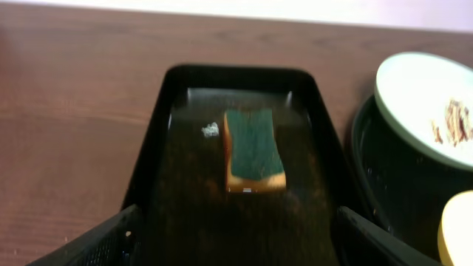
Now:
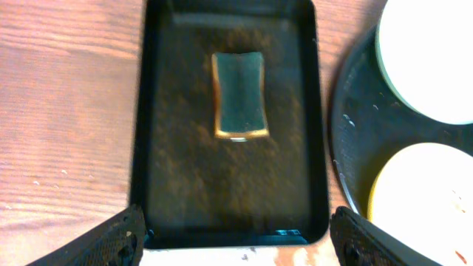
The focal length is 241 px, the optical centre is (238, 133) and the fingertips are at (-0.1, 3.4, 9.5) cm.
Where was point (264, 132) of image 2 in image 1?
[283, 182]
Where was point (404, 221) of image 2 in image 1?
out of view
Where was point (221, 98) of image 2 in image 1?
[232, 147]
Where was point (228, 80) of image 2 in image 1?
[239, 131]
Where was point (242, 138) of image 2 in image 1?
[258, 190]
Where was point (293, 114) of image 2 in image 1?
[310, 169]
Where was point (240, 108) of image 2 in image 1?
[253, 154]
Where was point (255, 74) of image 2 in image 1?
[267, 125]
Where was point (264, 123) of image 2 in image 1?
[282, 169]
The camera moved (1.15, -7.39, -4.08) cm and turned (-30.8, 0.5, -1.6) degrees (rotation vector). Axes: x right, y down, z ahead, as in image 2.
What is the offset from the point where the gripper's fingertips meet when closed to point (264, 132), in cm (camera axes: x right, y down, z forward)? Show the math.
Same point in image 1: (283, 182)
Lens distortion: small
With the camera's turn undone = (283, 182) rotated by (30.8, -0.5, 1.6) degrees = (283, 50)
Disparity in y = 50 − 132 = -82 px
Pixels from centre = 50 − 133 = -83 px
Depth = (focal length × move down − pixels from centre × move ahead) / disparity = (241 × (-7.39) − (-83) × (-4.08)) / (-82) = (-1780.99 − 338.64) / (-82) = -2119.63 / (-82) = 25.8 cm
Right of the camera = (x − centre x) × depth / focal length = (264 − 238) × 25.8 / 241 = 2.8 cm
Down from the camera = (y − centre y) × depth / focal length = (132 − 133) × 25.8 / 241 = -0.1 cm
From the fingertips = (right, down, depth) − fingertips = (2.8, -0.1, 25.8) − (-0.1, 3.4, 9.5) = (2.9, -3.5, 16.3) cm
Between the fingers? no
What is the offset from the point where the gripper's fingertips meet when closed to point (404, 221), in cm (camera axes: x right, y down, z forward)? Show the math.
Same point in image 1: out of view, so can't triangulate
Depth by eye ≈ 25.9 cm
Right of the camera ≈ 18.1 cm
Down from the camera ≈ 9.6 cm
From the fingertips = (right, down, depth) − fingertips = (18.1, 9.6, 25.9) − (-0.1, 3.4, 9.5) = (18.2, 6.2, 16.4) cm
Between the fingers? no
